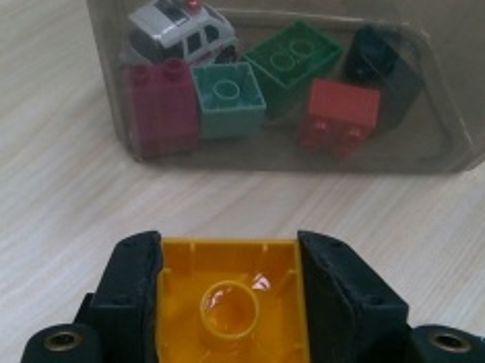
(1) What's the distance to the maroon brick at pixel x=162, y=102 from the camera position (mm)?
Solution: The depth is 184 mm.
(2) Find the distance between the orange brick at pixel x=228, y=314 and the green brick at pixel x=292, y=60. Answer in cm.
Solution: My estimate is 10.7 cm.
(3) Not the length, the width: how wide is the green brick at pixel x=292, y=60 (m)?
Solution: Probably around 0.030 m.
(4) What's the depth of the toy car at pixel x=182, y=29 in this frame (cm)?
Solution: The camera is 15.1 cm from the toy car at pixel x=182, y=29.
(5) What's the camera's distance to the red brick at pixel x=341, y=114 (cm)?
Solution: I'd say 18.9 cm.
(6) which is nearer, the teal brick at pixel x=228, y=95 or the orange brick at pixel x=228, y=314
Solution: The orange brick is in front.
